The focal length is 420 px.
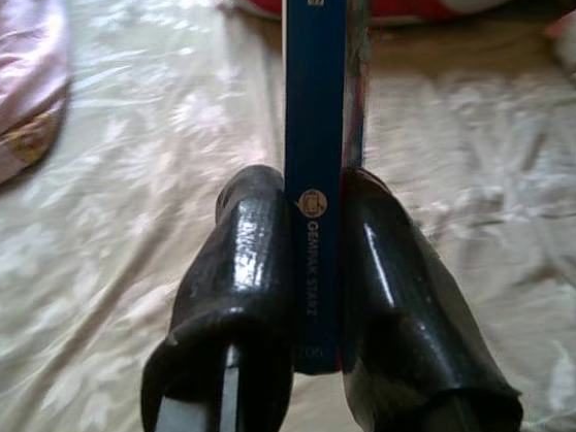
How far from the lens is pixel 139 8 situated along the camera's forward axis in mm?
729

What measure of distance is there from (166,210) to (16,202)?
0.17 metres

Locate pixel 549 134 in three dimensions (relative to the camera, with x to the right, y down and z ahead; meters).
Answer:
(0.379, -0.118, 0.592)

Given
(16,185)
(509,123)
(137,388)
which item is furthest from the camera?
(509,123)

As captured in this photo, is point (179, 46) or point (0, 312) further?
point (179, 46)

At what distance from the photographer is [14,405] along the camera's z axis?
34.5 centimetres

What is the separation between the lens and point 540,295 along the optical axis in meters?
0.43

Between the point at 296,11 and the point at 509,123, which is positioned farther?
the point at 509,123

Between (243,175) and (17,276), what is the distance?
0.43 meters

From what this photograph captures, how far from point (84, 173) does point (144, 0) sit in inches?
16.46

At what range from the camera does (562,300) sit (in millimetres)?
427

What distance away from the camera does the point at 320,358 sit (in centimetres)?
7.8

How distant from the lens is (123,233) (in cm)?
45.0

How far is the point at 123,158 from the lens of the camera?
1.697 ft

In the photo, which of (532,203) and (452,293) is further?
(532,203)

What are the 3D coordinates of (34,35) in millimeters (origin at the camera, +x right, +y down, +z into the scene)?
(-355, -253, 587)

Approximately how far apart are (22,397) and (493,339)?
430 mm

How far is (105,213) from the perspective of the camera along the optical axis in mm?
465

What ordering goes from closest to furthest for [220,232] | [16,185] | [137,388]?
[220,232] → [137,388] → [16,185]

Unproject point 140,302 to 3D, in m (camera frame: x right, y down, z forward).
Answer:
(-0.144, 0.085, 0.405)

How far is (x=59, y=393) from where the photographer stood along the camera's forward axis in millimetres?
352

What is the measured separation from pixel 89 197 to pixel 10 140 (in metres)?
0.11

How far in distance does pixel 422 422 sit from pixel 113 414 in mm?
348
